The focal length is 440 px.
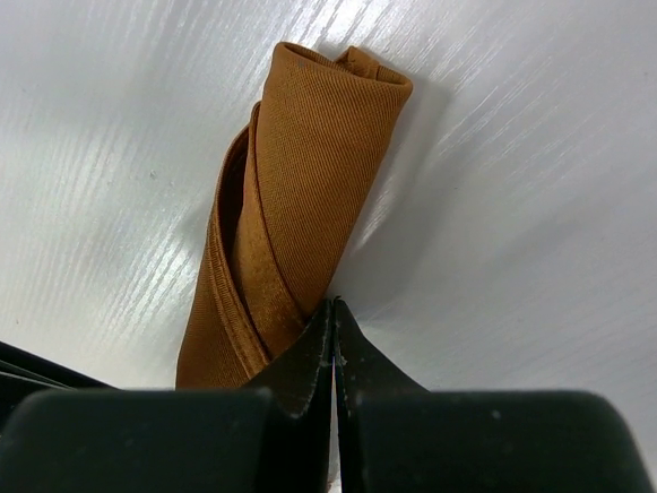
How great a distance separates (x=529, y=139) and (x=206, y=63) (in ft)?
0.309

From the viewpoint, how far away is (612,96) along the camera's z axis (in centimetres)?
9.4

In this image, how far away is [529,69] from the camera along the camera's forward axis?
9.9cm

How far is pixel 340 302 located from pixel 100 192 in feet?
0.359

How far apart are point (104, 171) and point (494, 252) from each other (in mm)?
143

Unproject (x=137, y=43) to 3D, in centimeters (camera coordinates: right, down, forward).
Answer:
(-6.1, -6.4, 14.0)

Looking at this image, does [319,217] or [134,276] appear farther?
[134,276]

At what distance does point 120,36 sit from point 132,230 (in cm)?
7.1

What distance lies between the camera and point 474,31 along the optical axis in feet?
0.329

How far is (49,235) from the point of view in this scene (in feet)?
0.663

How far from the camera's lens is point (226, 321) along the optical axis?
5.25 inches

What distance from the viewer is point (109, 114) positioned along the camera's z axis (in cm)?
15.7

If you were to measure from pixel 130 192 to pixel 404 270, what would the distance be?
0.353ft

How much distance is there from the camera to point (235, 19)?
4.84 inches

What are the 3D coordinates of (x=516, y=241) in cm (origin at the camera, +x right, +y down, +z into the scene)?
(5.0, -0.1, 11.6)

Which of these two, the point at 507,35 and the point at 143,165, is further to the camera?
the point at 143,165

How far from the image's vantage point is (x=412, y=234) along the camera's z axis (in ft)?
0.419

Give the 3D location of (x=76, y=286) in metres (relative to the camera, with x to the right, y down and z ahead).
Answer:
(-0.119, 0.019, 0.210)

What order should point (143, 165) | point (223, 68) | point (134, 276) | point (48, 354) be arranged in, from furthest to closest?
point (48, 354), point (134, 276), point (143, 165), point (223, 68)

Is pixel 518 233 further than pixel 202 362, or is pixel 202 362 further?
pixel 202 362

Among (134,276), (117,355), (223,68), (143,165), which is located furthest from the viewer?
(117,355)

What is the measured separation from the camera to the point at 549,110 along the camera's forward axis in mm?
101
